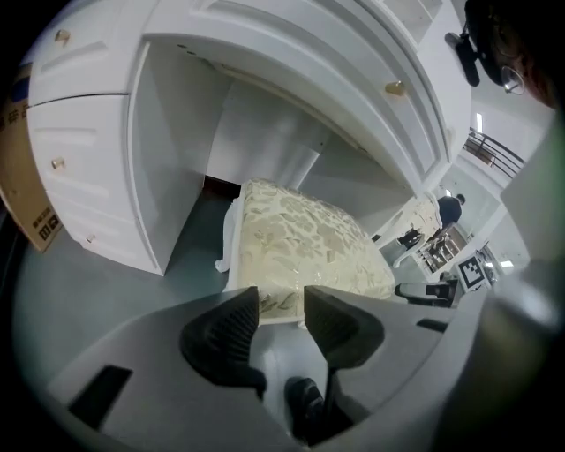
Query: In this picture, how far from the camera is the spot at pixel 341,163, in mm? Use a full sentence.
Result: Relative to the camera, the spot at pixel 341,163 sits at a depth of 584 mm.
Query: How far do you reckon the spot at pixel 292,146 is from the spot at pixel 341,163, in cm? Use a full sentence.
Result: The spot at pixel 341,163 lies at a distance from the spot at pixel 292,146 of about 29.3 cm.
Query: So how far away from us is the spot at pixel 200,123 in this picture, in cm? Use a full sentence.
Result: The spot at pixel 200,123 appears at a camera distance of 35.6 cm.
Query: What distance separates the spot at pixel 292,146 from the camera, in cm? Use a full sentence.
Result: Relative to the camera, the spot at pixel 292,146 sits at a depth of 69.7 cm.
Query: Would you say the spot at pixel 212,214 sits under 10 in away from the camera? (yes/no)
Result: No
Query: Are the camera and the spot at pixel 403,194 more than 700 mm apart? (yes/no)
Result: No
